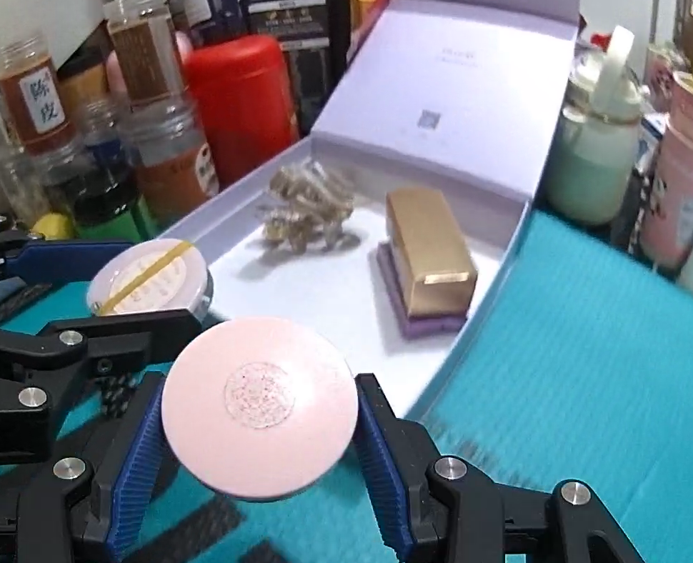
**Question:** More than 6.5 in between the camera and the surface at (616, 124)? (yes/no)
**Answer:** yes

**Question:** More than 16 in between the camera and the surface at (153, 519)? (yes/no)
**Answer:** no

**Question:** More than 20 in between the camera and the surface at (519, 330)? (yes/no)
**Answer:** no

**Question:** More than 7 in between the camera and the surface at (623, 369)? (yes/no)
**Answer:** yes

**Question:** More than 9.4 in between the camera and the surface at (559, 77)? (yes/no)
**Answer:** yes

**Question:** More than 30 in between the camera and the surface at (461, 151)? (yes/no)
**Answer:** no

